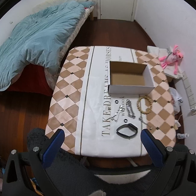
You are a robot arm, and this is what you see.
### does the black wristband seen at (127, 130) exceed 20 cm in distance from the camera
Yes

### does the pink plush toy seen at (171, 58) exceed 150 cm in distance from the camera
No

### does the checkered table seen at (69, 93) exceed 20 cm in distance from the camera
Yes

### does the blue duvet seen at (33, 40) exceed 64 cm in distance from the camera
No

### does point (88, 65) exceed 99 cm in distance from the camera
No

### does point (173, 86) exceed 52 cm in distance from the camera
Yes

